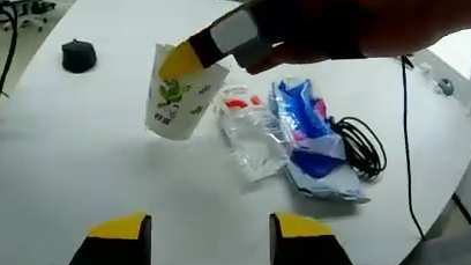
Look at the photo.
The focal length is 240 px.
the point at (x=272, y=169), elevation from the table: 0.0 cm
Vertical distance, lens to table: 20.8 cm
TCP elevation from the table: 9.6 cm
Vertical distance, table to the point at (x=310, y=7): 19.2 cm
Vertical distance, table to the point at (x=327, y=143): 4.3 cm
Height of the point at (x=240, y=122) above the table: 3.7 cm
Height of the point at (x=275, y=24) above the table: 17.4 cm
